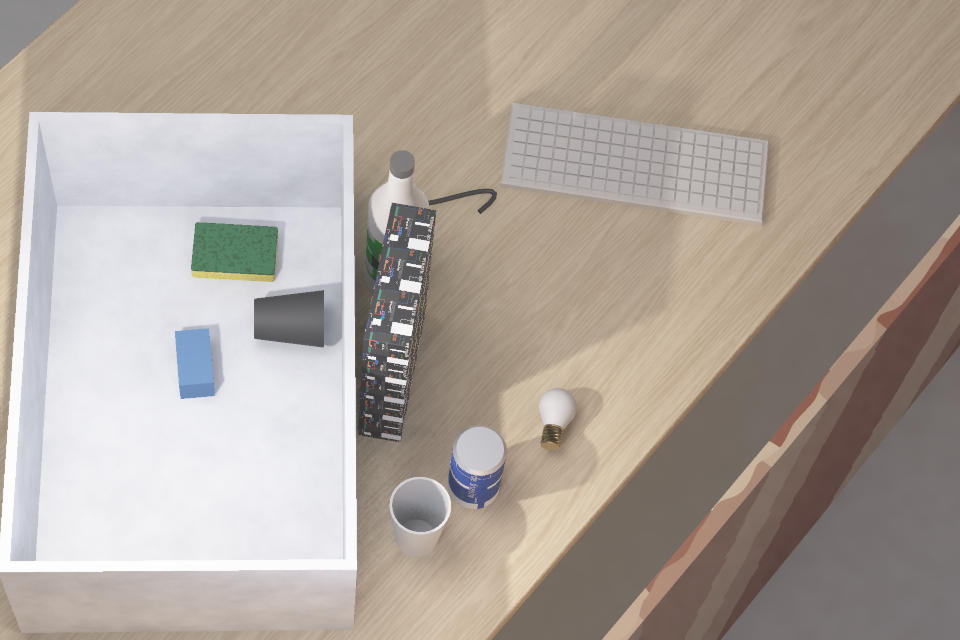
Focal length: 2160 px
Operator: depth of the spot at pixel column 664, row 342
Robot: 2.84 m
Operator: What depth would a depth sensor at the camera report for the cup located at column 291, row 318?
Robot: 2.74 m
Operator: How far away from the viewer does the box located at column 395, row 321 sit?
Robot: 2.51 m
Operator: How far does the sponge located at column 234, row 252 lie from the point of view of this shot?
Robot: 2.83 m
Operator: Depth to the bulb located at column 555, row 416, please.
Robot: 2.74 m
Operator: From the camera, how far is the spot at pixel column 393, row 414?
Robot: 2.68 m
Operator: What is the distance between the spot at pixel column 664, row 342 and the cup located at column 291, row 318, measured point to point?
Robot: 0.49 m
